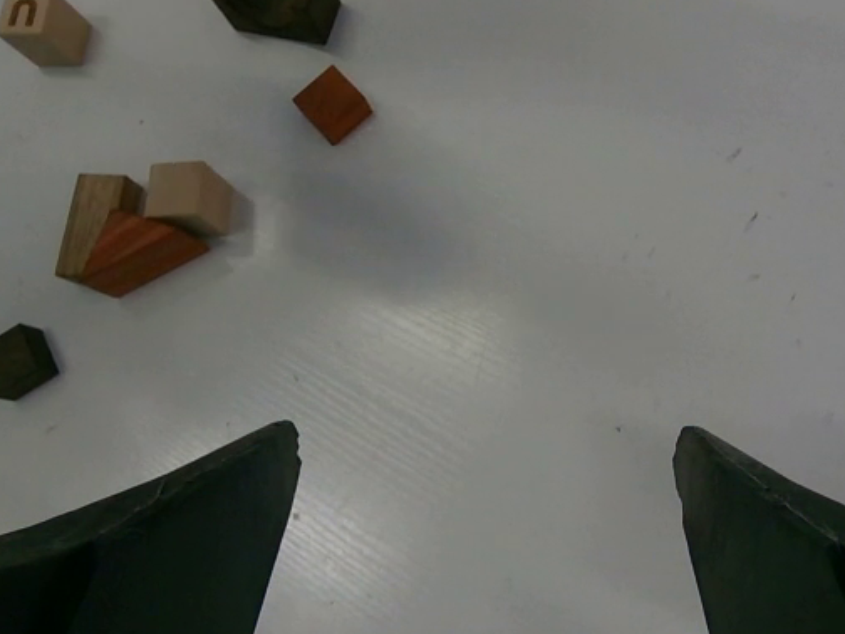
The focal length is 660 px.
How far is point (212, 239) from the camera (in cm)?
35.7
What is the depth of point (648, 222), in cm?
33.1
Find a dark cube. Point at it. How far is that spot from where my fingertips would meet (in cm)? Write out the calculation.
Where the fingertips would meet: pixel (484, 439), depth ≈ 14.9 cm
Dark cube: pixel (15, 363), depth ≈ 34.1 cm
Ahead = object depth - fingertip depth = 34.1 - 14.9 = 19.2 cm
Right of the fingertips ≈ -25.2 cm
Down from the fingertips ≈ -1.5 cm
Total distance = √(ahead² + right² + down²) = √(19.2² + (-25.2)² + (-1.5)²) = 31.7 cm
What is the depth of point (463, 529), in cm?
31.2
